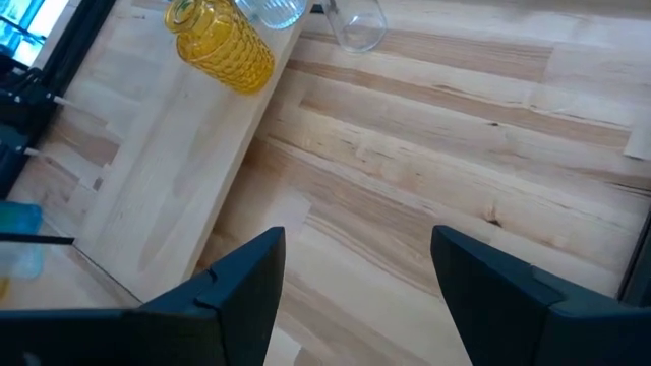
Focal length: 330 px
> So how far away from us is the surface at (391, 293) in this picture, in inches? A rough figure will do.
12
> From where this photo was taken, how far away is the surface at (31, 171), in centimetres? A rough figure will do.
60
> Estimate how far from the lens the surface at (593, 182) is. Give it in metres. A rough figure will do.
0.26
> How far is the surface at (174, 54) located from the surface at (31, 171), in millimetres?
404
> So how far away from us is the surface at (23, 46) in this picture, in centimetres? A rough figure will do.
229
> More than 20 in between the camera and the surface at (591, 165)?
No
